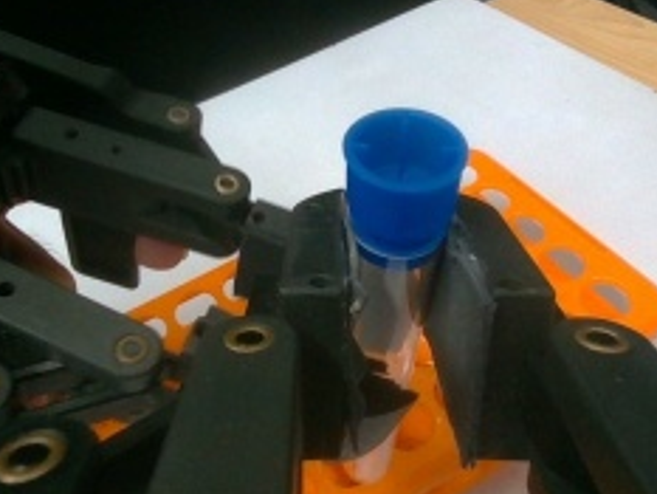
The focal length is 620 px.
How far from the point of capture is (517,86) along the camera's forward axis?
0.406 m

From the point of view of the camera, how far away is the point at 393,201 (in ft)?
0.221

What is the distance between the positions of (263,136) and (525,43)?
0.204 m

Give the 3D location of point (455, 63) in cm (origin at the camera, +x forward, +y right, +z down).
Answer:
(43.6, 9.2, -13.3)

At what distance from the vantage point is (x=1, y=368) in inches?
3.81

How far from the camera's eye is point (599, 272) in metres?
0.238

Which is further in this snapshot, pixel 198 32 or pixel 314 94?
pixel 198 32

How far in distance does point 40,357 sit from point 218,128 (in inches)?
13.48

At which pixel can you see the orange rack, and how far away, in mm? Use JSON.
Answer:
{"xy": [582, 269], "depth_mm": 252}

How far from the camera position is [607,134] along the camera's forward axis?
1.185 ft

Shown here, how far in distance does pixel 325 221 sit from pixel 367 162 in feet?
0.057

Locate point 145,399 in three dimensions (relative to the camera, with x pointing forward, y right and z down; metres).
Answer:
(0.106, -0.031, 0.026)

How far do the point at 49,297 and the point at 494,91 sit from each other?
0.359m

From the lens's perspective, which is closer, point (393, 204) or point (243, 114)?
point (393, 204)

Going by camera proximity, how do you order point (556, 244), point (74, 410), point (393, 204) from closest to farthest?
point (393, 204) → point (74, 410) → point (556, 244)

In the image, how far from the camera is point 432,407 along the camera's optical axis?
21.2cm

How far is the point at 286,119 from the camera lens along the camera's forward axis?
42.3 centimetres

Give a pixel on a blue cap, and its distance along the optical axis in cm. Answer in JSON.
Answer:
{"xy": [404, 173], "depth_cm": 7.2}

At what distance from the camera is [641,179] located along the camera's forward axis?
0.333 meters
